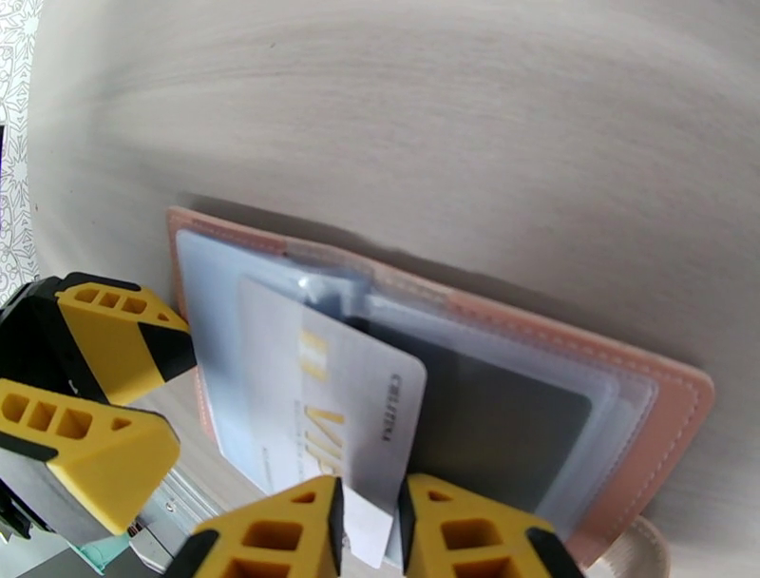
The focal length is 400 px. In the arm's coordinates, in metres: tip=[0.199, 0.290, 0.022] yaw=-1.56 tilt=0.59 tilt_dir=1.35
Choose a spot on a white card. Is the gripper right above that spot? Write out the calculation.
White card: at (333, 395)
Where the gripper would land: (387, 493)
Error right in the picture ~ -0.014 m
Error up in the picture ~ 0.025 m
Picture right, in the arm's axes = (cos(yaw), sin(yaw)) = (cos(-1.56), sin(-1.56)) = (0.011, -1.000)
Picture up, in the arm's axes = (-sin(yaw), cos(yaw)) = (1.000, 0.011)
Move = error right * picture right + error up * picture up = -0.014 * (0.011, -1.000) + 0.025 * (1.000, 0.011) = (0.025, 0.014) m
Target = tip + move = (0.199, 0.290) + (0.025, 0.014) = (0.224, 0.304) m
Distance to move = sqrt(0.025**2 + 0.014**2) = 0.029 m
Lined up (within 0.02 m)? 0.029 >= 0.02, so no
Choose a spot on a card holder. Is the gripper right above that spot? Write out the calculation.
Card holder: at (660, 395)
Where the gripper would land: (387, 493)
Error right in the picture ~ 0.053 m
Error up in the picture ~ 0.039 m
Picture right, in the arm's axes = (cos(yaw), sin(yaw)) = (cos(-1.56), sin(-1.56)) = (0.011, -1.000)
Picture up, in the arm's axes = (-sin(yaw), cos(yaw)) = (1.000, 0.011)
Move = error right * picture right + error up * picture up = 0.053 * (0.011, -1.000) + 0.039 * (1.000, 0.011) = (0.040, -0.053) m
Target = tip + move = (0.199, 0.290) + (0.040, -0.053) = (0.239, 0.237) m
Distance to move = sqrt(0.040**2 + (-0.053)**2) = 0.066 m
Lined up (within 0.02 m)? 0.066 >= 0.02, so no
